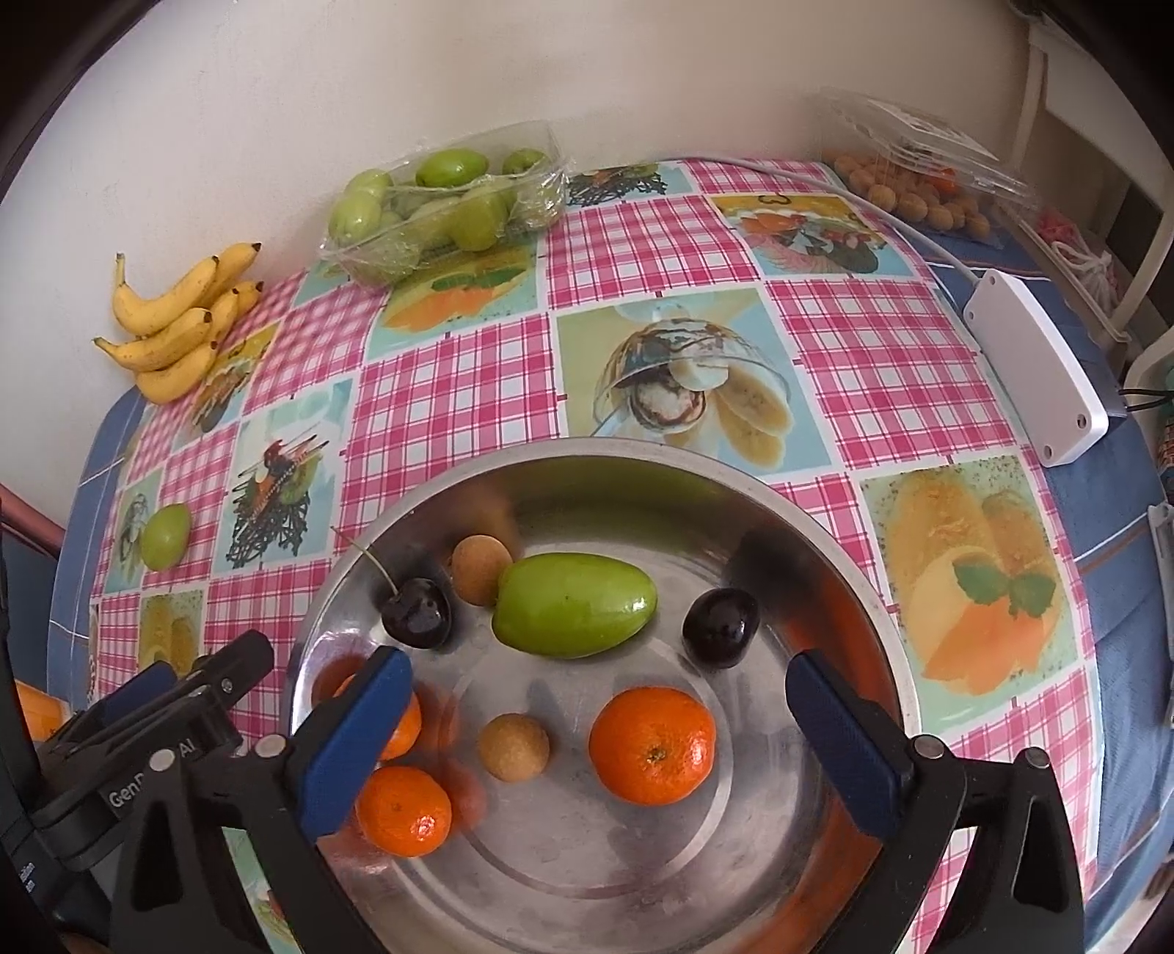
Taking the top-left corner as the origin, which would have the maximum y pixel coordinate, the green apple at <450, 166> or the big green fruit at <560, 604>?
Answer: the big green fruit
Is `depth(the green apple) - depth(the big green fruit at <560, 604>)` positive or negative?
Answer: positive
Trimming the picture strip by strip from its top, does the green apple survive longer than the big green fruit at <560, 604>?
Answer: no
